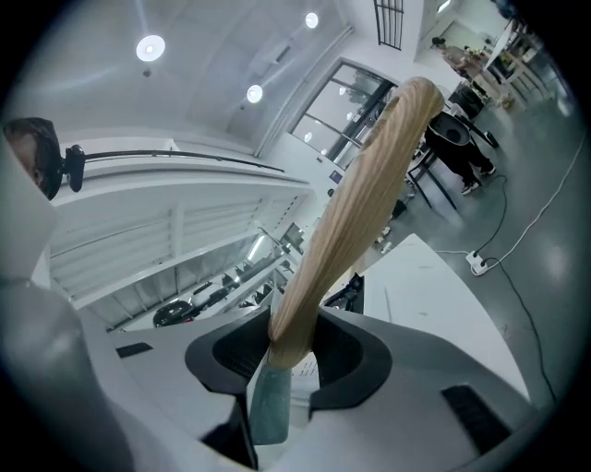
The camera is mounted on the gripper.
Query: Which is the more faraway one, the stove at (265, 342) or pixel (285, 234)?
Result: I don't see the stove anywhere in the frame.
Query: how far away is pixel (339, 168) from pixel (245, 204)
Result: 2.77 m
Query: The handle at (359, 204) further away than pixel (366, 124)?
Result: no
